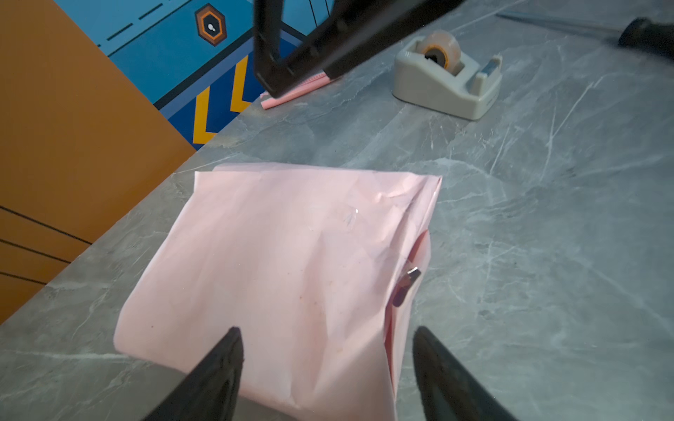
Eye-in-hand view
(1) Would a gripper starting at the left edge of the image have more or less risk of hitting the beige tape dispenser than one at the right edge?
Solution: less
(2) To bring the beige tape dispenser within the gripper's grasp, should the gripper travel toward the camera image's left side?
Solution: no
